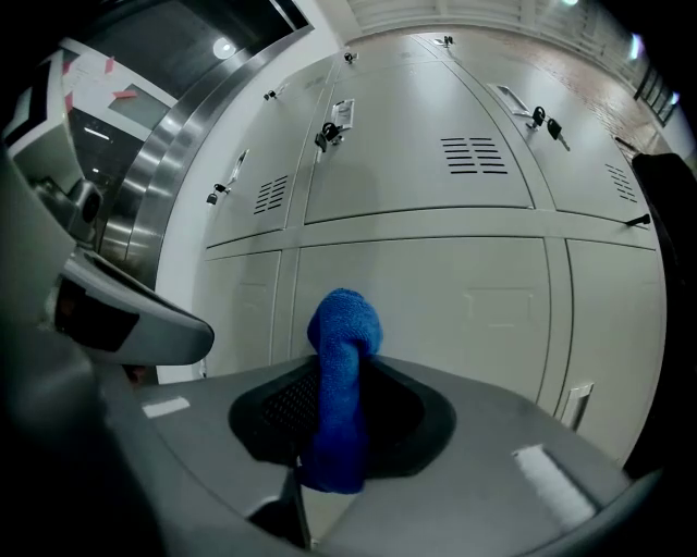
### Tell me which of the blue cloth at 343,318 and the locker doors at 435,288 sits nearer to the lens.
blue cloth

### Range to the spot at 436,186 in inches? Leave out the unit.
5.7

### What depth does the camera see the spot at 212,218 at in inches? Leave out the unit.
13.0

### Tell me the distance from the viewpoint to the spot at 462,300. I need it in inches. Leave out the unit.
4.8

